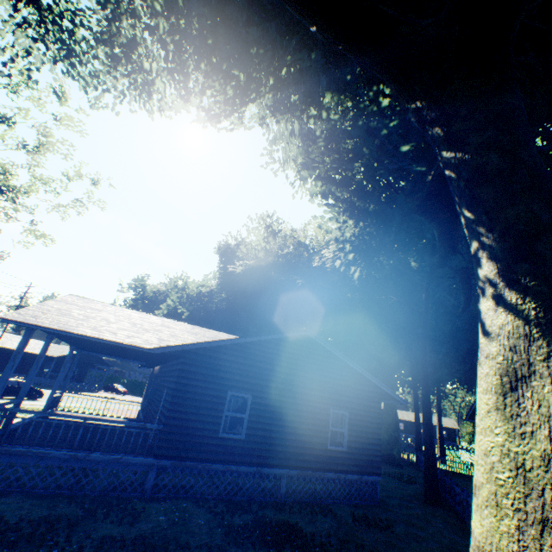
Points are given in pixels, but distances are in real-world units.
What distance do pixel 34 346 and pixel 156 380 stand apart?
141 feet

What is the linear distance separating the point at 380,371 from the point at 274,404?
20.3 metres

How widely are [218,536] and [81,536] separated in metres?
3.25

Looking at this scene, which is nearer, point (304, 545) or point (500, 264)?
point (500, 264)

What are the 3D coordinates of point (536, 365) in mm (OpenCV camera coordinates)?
(4899, 1682, 5199)

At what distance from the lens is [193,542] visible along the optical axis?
6.88 m

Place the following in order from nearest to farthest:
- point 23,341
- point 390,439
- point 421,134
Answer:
1. point 23,341
2. point 421,134
3. point 390,439

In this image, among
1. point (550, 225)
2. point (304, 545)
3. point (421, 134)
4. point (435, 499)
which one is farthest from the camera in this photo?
point (435, 499)

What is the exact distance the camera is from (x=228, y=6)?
12.6m

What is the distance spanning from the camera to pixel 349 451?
495 inches

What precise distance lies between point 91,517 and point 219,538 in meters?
3.36

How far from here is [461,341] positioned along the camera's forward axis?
22.9 m

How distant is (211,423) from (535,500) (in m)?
9.13

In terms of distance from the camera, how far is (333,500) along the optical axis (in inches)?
458

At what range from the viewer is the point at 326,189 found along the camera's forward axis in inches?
647

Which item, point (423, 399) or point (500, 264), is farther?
point (423, 399)

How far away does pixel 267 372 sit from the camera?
12.0 m

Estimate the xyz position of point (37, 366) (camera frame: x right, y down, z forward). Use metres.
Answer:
(-9.20, 3.51, 10.65)

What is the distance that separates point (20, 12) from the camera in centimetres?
1431

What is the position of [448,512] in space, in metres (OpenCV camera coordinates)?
(8.22, 11.26, 13.12)

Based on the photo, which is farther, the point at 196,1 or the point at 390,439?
the point at 390,439

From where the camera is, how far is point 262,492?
37.7ft

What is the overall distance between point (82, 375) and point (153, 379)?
139ft
